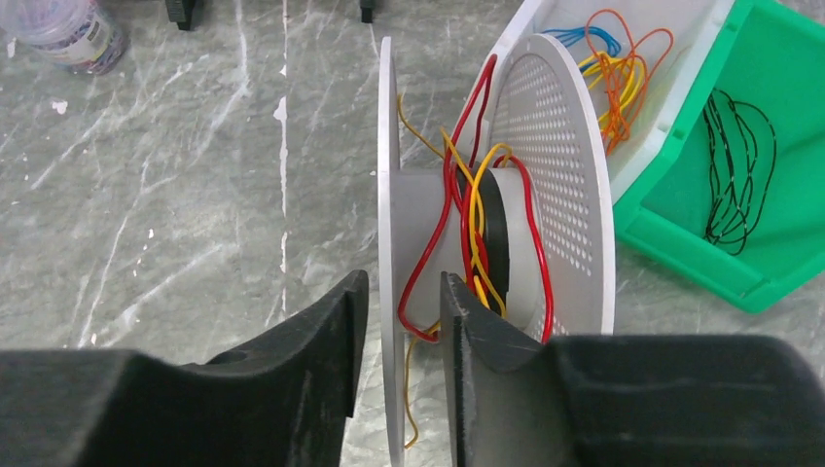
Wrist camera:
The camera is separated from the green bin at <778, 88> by 318 mm.
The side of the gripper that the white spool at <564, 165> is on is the right.
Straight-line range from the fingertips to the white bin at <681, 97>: 229 mm.
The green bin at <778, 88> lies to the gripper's right.
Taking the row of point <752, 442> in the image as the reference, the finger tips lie above it.
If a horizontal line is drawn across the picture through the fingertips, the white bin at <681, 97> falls above it.
